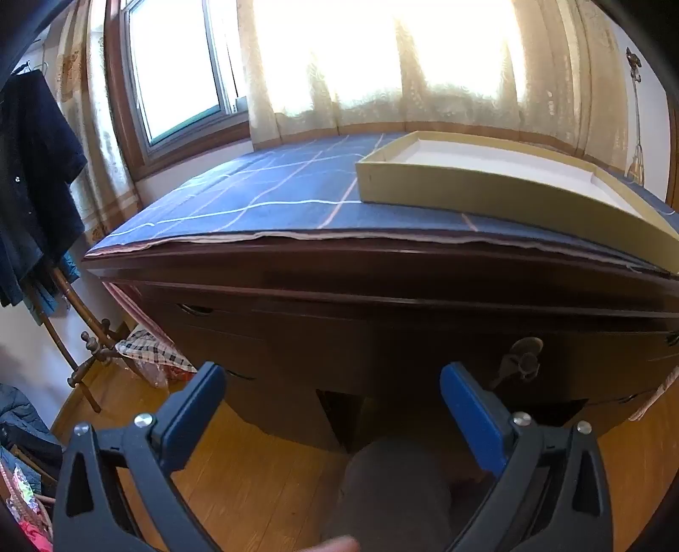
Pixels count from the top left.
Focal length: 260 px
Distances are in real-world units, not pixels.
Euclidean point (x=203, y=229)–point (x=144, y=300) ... 0.294 metres
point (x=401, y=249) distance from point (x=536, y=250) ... 0.086 metres
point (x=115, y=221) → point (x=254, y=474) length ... 1.276 metres
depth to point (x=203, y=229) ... 0.201 metres
